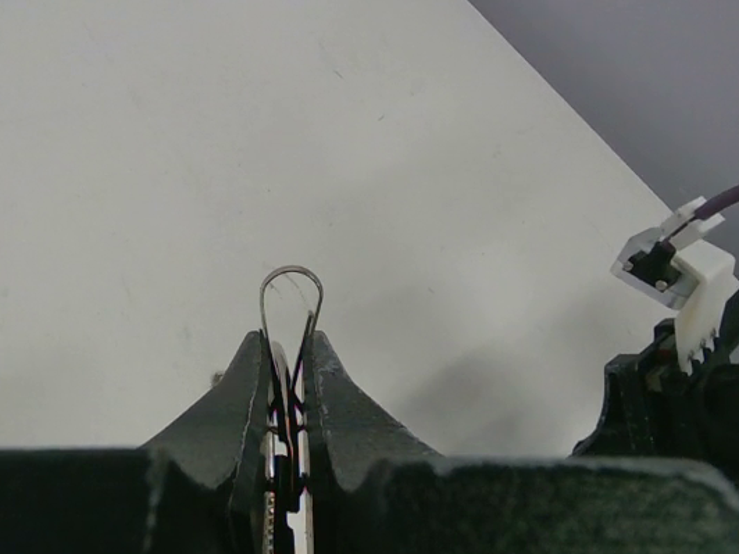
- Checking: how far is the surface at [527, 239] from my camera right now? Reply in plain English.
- Somewhere near 611 millimeters.
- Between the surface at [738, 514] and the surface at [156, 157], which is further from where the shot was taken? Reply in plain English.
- The surface at [156, 157], I'd say.
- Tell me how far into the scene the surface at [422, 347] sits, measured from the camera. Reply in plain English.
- It's about 487 millimeters away.
